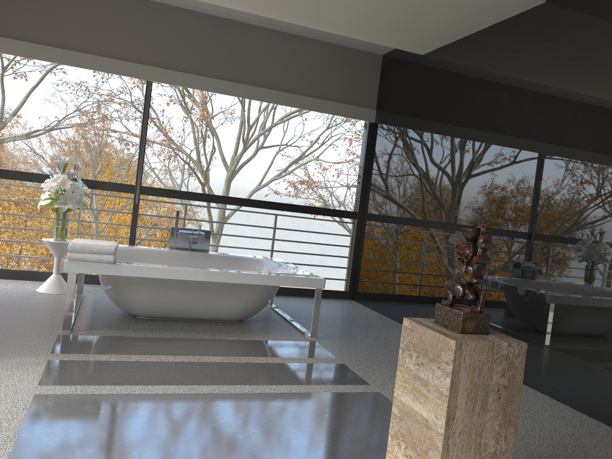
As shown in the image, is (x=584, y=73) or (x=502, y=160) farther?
(x=502, y=160)

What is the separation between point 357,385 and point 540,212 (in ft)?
5.89

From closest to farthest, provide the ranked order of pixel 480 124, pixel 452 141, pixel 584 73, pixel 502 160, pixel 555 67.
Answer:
pixel 584 73 → pixel 555 67 → pixel 502 160 → pixel 480 124 → pixel 452 141

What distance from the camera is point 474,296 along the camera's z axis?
6.08 feet

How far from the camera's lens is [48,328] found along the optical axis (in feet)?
12.3

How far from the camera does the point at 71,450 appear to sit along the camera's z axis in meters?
2.09

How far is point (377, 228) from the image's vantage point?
19.9 ft

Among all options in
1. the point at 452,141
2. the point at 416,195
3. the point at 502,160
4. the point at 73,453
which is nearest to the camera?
the point at 73,453

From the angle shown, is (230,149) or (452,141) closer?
(452,141)

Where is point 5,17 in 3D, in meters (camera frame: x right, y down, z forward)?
(-2.87, -1.98, 5.07)

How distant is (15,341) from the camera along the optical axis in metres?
3.36

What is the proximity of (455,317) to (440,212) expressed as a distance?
3209 mm

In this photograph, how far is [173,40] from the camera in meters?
5.59

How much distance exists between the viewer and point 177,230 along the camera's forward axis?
17.2 ft

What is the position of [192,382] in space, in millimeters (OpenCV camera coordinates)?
(-646, 897, 3008)

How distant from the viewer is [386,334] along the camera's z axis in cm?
481

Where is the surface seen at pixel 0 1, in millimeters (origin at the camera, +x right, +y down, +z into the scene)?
(-2909, -2119, 5043)

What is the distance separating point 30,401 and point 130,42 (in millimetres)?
4041

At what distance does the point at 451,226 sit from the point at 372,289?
62.0 inches

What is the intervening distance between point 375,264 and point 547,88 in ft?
9.17

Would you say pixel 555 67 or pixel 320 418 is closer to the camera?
pixel 320 418

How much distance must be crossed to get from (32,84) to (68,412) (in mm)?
6055

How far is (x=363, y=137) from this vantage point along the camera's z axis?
11.2 metres
